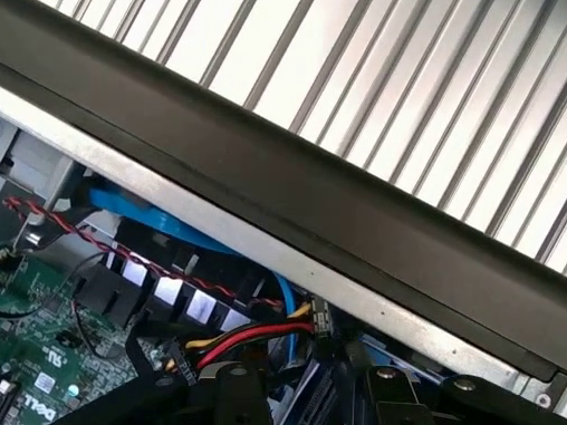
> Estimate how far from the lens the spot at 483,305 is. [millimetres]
153 millimeters
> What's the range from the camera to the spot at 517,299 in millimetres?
153 millimeters
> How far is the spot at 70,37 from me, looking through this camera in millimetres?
170 millimeters
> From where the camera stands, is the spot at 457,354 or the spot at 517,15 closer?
the spot at 457,354
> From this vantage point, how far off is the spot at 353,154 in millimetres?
338 millimeters
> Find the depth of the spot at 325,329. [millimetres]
164 millimeters
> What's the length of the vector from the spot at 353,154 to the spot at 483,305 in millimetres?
201 millimeters
